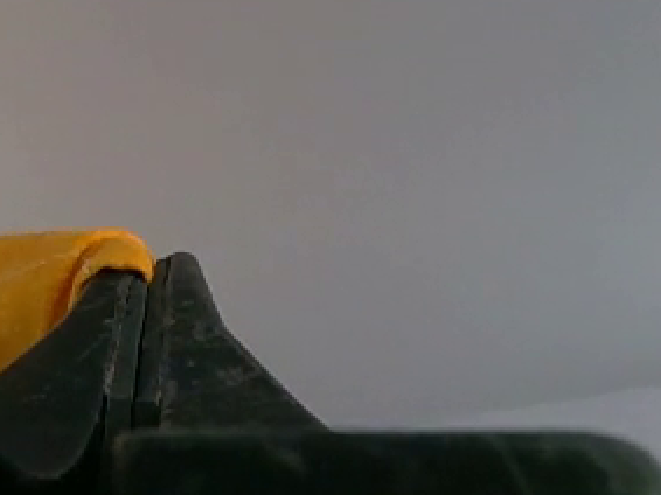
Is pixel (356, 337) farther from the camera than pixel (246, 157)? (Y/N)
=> Y
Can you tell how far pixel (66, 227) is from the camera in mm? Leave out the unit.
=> 600
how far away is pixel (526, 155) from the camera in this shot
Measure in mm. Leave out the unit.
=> 609
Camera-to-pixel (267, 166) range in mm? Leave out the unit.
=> 580
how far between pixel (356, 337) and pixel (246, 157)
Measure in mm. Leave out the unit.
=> 264
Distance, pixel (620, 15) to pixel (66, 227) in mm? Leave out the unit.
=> 363
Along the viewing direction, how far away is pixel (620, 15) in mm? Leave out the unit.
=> 514
